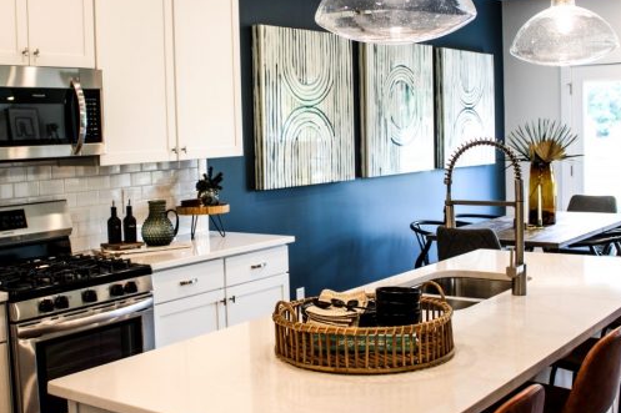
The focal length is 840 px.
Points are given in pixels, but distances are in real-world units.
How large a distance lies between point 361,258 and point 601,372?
408 cm

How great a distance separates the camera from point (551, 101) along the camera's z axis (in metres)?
8.21

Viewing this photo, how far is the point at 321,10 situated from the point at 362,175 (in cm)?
374

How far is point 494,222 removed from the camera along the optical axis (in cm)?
553

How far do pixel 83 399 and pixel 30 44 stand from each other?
6.77 ft

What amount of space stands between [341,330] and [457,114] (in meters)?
5.62

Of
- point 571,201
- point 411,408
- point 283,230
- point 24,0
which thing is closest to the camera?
point 411,408

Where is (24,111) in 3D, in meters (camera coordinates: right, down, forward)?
(-1.21, -0.40, 3.49)

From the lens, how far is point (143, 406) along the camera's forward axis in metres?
1.85

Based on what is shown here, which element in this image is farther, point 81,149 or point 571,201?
point 571,201

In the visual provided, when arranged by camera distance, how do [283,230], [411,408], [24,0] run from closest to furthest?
[411,408] < [24,0] < [283,230]

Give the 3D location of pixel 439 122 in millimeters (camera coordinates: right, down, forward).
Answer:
(1088, -711, 7136)

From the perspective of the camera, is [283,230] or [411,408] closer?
[411,408]

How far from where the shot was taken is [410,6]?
7.73 ft

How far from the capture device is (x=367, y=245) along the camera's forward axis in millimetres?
6358

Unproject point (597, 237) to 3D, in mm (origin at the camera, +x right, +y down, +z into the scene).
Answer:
(1733, 187, 5151)

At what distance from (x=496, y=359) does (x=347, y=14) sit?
1051 millimetres

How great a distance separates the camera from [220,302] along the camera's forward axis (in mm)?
4106

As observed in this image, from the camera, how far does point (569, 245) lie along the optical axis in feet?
15.8

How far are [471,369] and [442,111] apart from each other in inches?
208

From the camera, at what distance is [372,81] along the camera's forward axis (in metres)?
6.23

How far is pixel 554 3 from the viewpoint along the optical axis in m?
3.69

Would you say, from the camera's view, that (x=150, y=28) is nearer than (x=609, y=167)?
Yes
